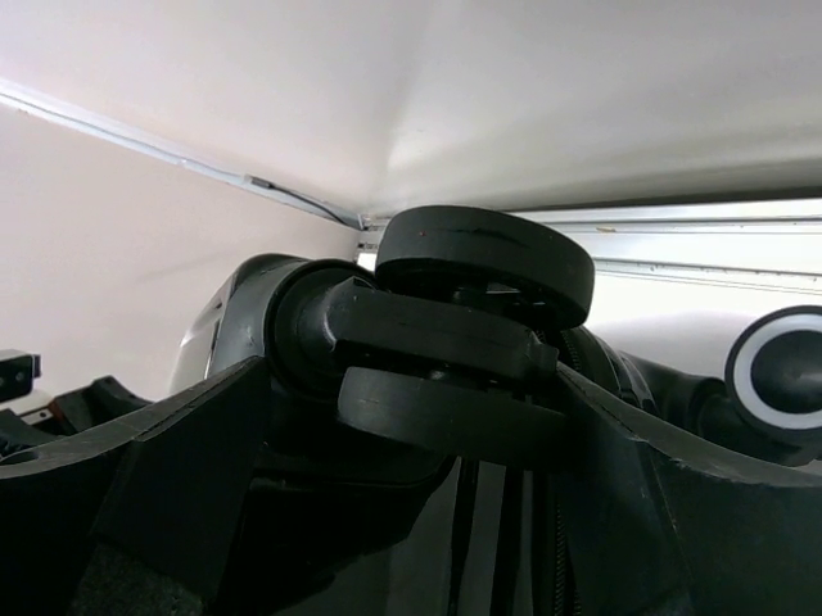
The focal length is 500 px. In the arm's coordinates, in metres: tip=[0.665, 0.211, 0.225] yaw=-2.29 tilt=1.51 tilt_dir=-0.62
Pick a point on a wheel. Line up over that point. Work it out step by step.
Wheel: at (441, 250)
Going straight down, the gripper lands at: (746, 475)
Gap right in the image ≈ 0.052 m (measured parallel to the ground, though from here the point appears left of the landing spot)
Gap up in the image ≈ 0.002 m
Image right, in the arm's axes = (cos(yaw), sin(yaw)) = (cos(-2.29), sin(-2.29)) = (-0.659, -0.752)
Image up, in the arm's axes = (-sin(yaw), cos(yaw)) = (0.752, -0.659)
Move = gap right * image right + gap up * image up = 0.052 * (-0.659, -0.752) + 0.002 * (0.752, -0.659) = (-0.033, -0.040) m
Target = tip + move = (0.665, 0.211) + (-0.033, -0.040) = (0.632, 0.171) m
Length of the move = sqrt((-0.033)^2 + (-0.040)^2) = 0.052 m
Lined up to begin with (within 0.02 m)? 0.052 >= 0.02, so no
